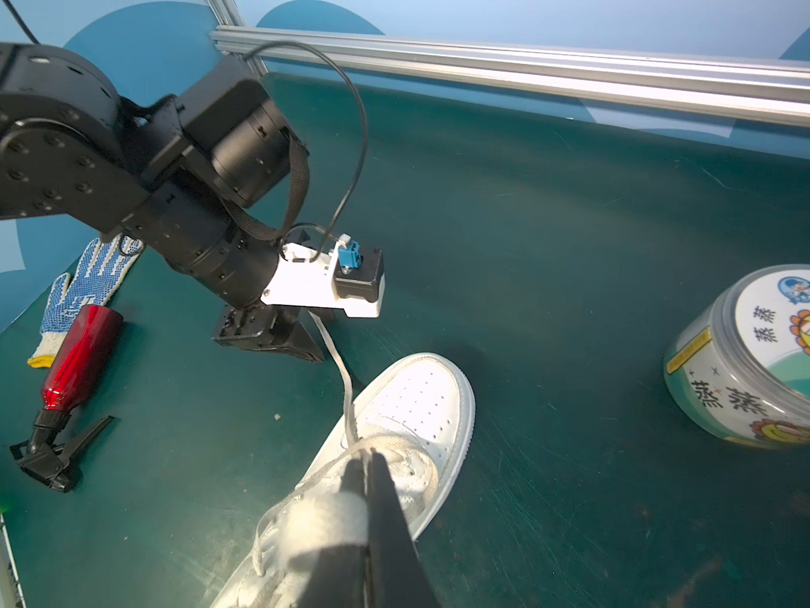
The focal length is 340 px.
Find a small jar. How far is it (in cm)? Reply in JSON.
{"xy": [753, 366], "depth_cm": 18.4}
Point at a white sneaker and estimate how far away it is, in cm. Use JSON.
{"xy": [415, 406], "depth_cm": 24.7}
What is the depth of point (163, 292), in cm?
47.5
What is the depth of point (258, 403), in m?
0.349
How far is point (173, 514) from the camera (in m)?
0.319
